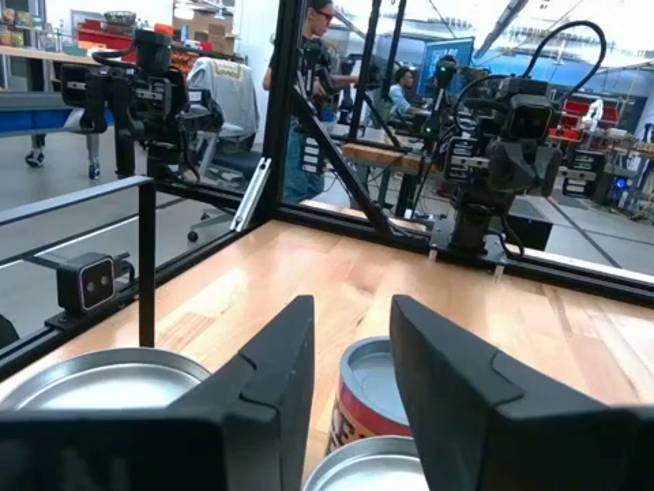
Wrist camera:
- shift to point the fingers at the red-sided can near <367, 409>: 0.8 cm to the right, then 6.3 cm down
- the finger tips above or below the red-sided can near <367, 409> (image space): above
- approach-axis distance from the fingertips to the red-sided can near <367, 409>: 4.1 cm
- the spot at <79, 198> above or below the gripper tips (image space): above
